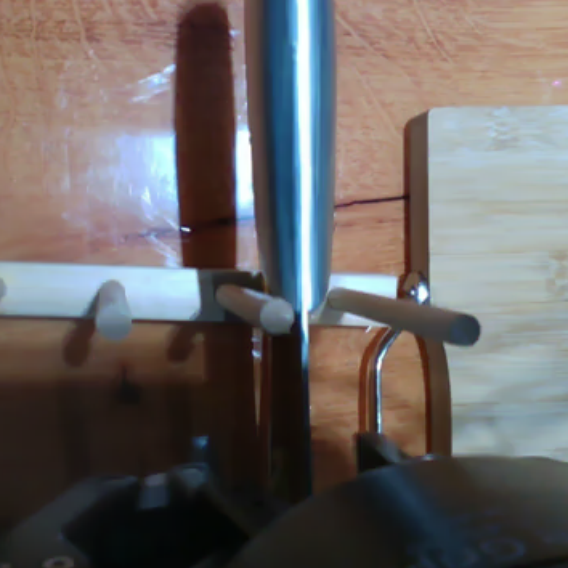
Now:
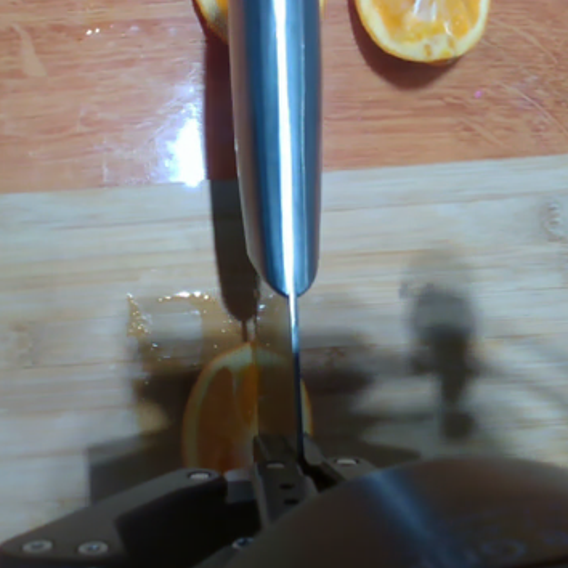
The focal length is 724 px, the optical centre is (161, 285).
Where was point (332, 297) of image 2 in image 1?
out of view
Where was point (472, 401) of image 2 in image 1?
out of view
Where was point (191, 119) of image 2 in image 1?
out of view
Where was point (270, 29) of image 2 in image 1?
out of view
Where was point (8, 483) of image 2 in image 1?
[541, 430]
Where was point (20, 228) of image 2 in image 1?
[566, 144]
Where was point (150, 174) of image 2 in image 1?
out of view
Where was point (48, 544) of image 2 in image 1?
on the gripper
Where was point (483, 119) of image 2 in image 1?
out of view
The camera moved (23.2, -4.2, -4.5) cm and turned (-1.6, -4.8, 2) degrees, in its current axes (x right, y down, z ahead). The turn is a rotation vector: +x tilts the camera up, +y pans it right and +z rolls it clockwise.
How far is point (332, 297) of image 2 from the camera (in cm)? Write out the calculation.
Same point in image 1: out of view, so can't triangulate
Depth ≈ 30.3 cm
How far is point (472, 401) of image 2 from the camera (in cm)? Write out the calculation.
Same point in image 1: out of view, so can't triangulate
Depth ≈ 30.4 cm
